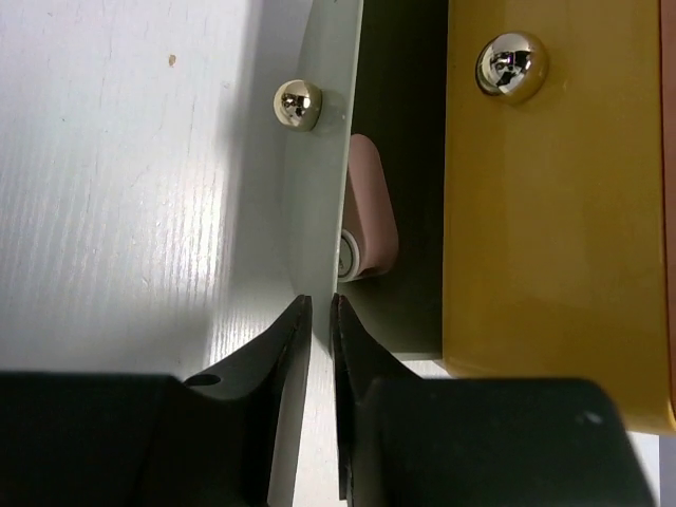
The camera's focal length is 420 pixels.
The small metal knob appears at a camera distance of 18 centimetres.
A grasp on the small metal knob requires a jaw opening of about 2 centimetres.
